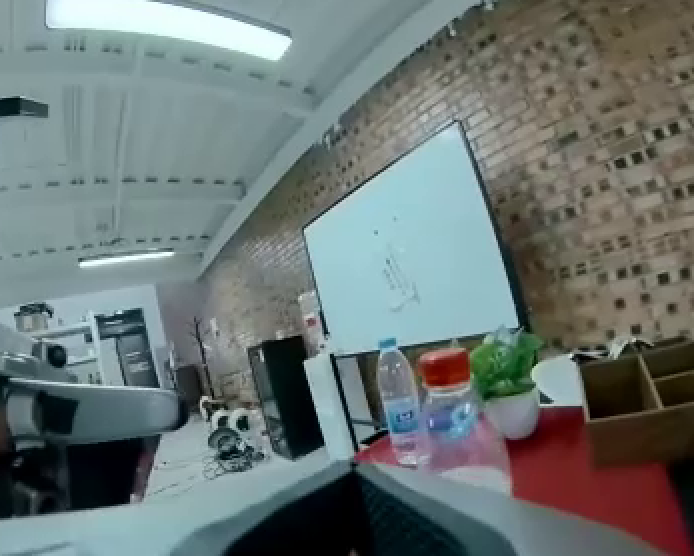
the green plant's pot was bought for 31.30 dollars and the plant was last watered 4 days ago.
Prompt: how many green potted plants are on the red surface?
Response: just one

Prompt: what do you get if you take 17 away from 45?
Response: 28

Prompt: I want the one farther from the camera, the red-capped bottle at pixel (451, 409) or point (101, 253).
Response: Point (101, 253).

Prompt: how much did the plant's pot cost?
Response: the plant's pot cost 31.30 dollars.

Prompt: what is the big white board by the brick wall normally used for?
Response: it's normally used for writing or drawing on with markers.

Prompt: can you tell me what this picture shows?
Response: it shows a tilted view of a workspace with a brick wall, a whiteboard, and a red surface holding a bottle, a clear container, a potted plant and a divided brown box.

Prompt: Depth estimate for point (179, 409), please. (in inches)
Response: 5.7 inches.

